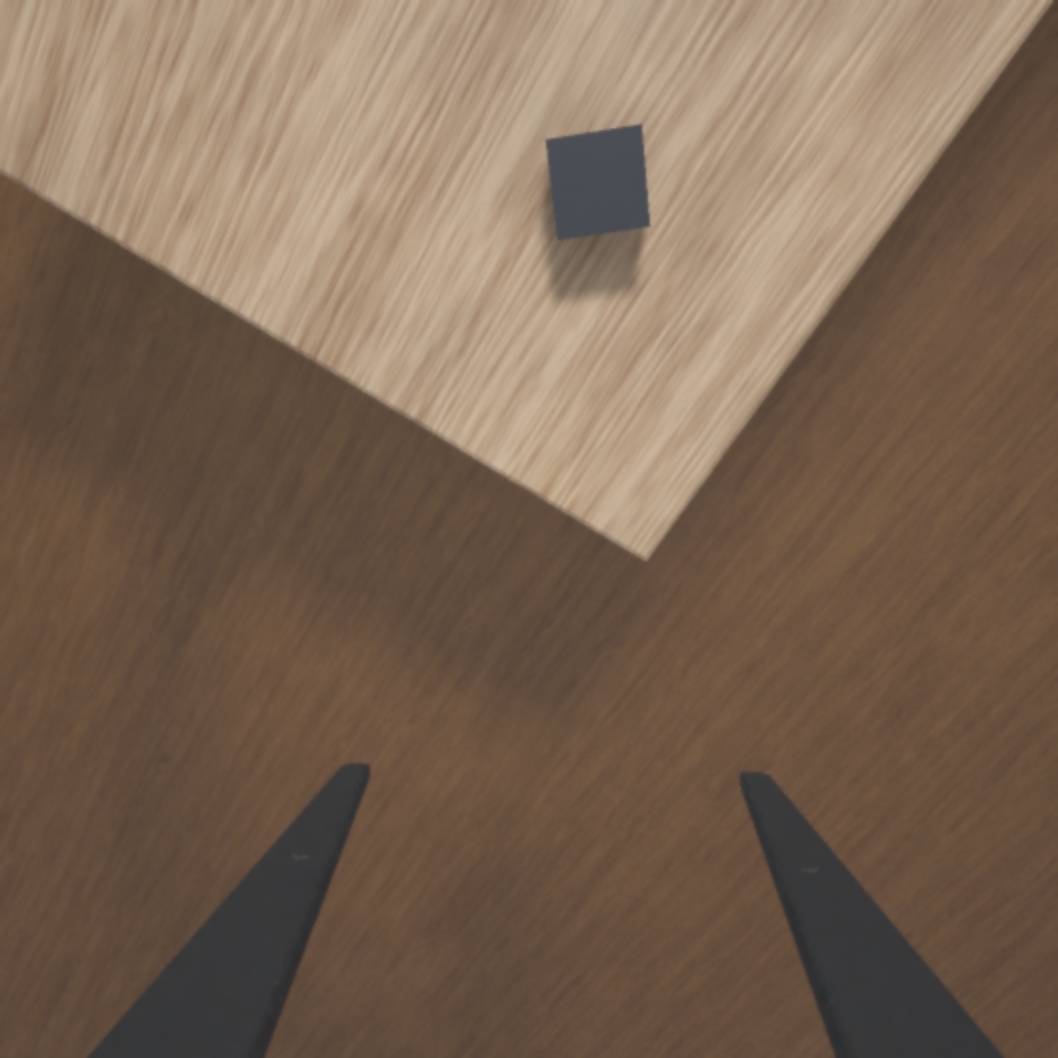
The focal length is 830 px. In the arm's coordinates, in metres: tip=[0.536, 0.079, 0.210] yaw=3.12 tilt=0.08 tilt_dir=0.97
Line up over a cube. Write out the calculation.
Cube: pixel (597, 182)
Going straight down, the gripper lands at: (574, 517)
Offset right in the picture ≈ 0.006 m
Offset up in the picture ≈ 0.110 m
Picture right, in the arm's axes = (cos(yaw), sin(yaw)) = (cos(3.12), sin(3.12)) = (-1.000, 0.022)
Picture up, in the arm's axes = (-sin(yaw), cos(yaw)) = (-0.022, -1.000)
Move = offset right · picture right + offset up · picture up = 0.006 · (-1.000, 0.022) + 0.110 · (-0.022, -1.000) = (-0.008, -0.110) m
New position = tip + move = (0.536, 0.079) + (-0.008, -0.110) = (0.528, -0.031) m
Distance to move = √((-0.008)² + (-0.110)²) = 0.110 m
Lined up already (within 0.02 m)? 0.110 ≥ 0.02, so no
